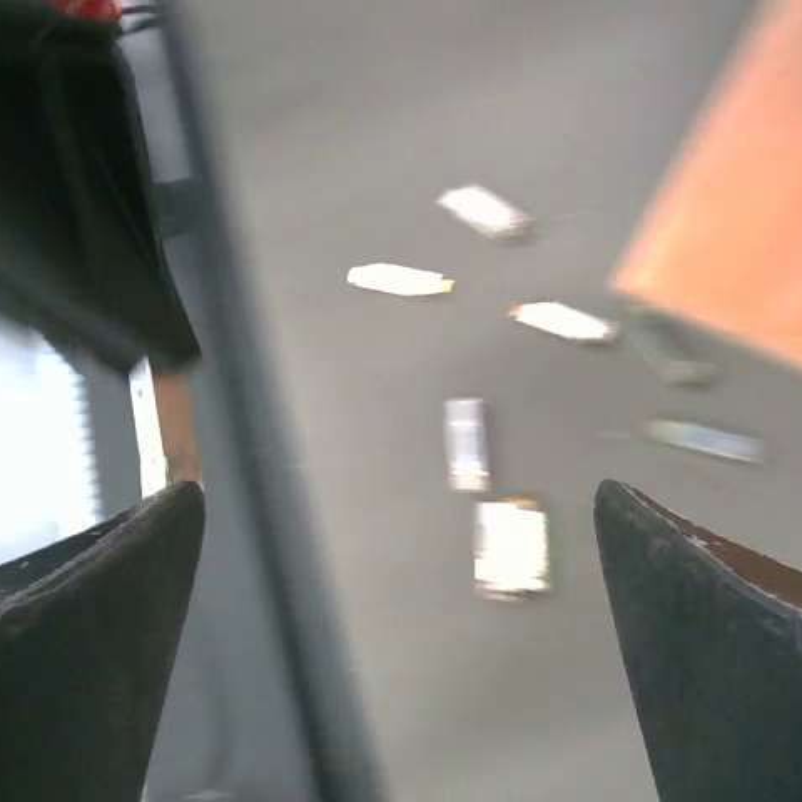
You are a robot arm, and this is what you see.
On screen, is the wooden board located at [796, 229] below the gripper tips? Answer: No.
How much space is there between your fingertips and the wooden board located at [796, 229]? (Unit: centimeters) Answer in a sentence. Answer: From the end effector fingertips to the wooden board located at [796, 229] it is 34.8 cm.
